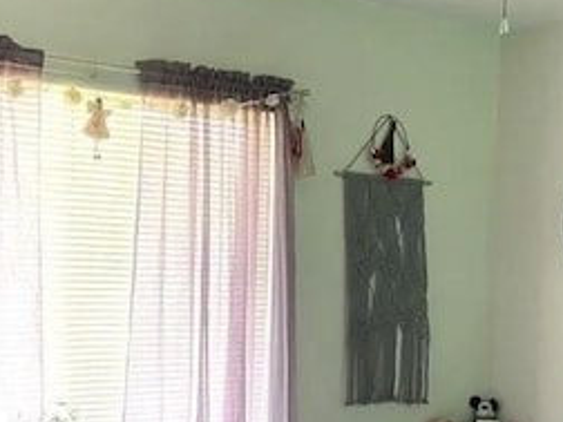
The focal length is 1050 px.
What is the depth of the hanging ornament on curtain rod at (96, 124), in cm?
330.7
